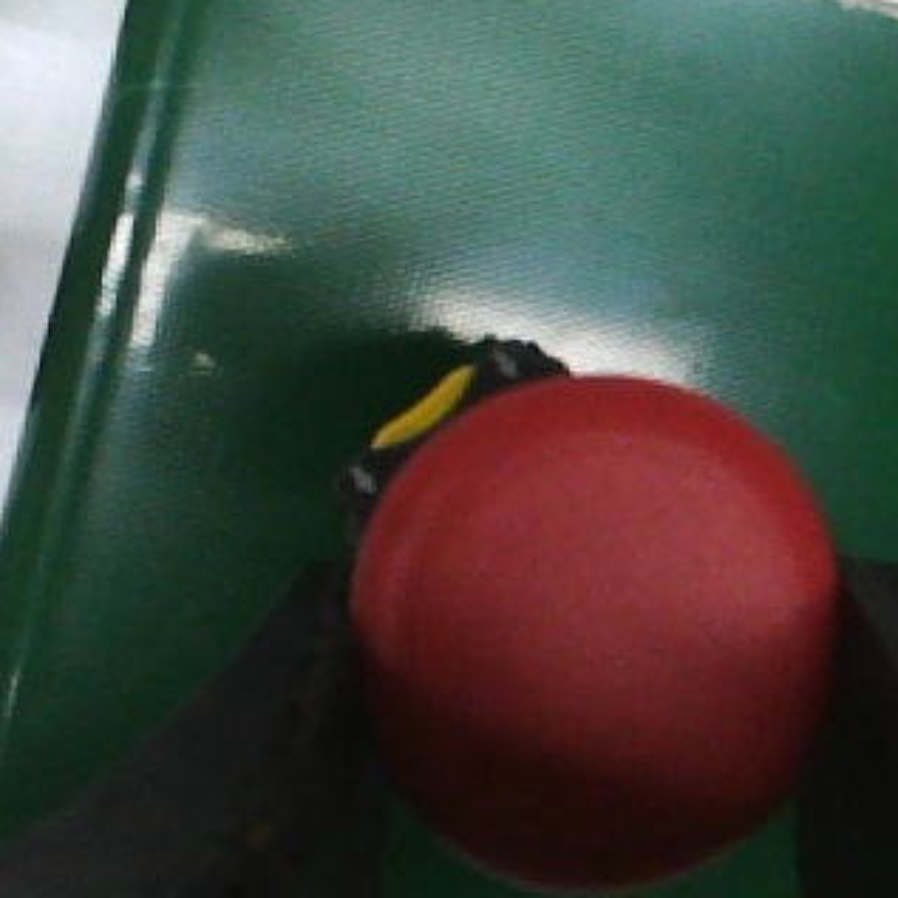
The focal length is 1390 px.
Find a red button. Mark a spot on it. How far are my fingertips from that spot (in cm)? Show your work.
Where the fingertips would meet: pixel (583, 738), depth ≈ 11.6 cm
Red button: pixel (596, 576), depth ≈ 10.5 cm
Ahead = object depth − fingertip depth = 10.5 − 11.6 = -1.1 cm
Right of the fingertips ≈ 0.1 cm
Down from the fingertips ≈ -1.5 cm
Straight-line distance = √(ahead² + right² + down²) = √((-1.1)² + 0.1² + (-1.5)²) = 1.9 cm
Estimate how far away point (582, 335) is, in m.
0.186
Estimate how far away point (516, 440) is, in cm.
10.7
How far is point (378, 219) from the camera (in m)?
0.181
